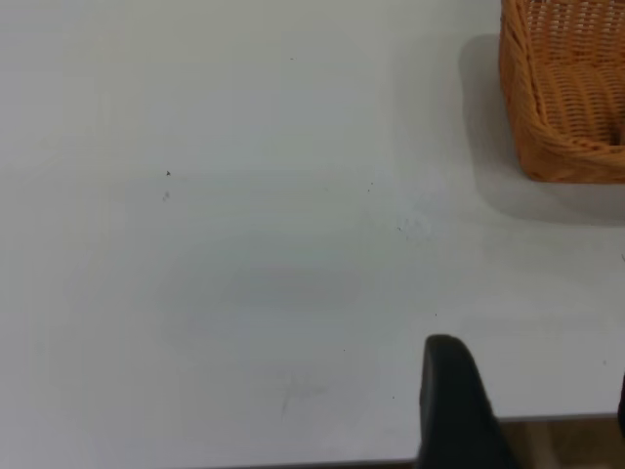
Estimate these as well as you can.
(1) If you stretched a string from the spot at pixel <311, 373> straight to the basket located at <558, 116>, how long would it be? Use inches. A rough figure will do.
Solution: 12 in
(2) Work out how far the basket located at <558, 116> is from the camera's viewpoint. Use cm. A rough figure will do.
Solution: 53 cm
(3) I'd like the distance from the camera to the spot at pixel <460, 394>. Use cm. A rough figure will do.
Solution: 10 cm
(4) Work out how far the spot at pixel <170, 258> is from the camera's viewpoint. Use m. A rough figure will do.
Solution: 0.46 m
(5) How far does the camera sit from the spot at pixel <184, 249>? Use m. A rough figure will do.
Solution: 0.47 m
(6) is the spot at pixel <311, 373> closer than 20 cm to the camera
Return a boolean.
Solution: false
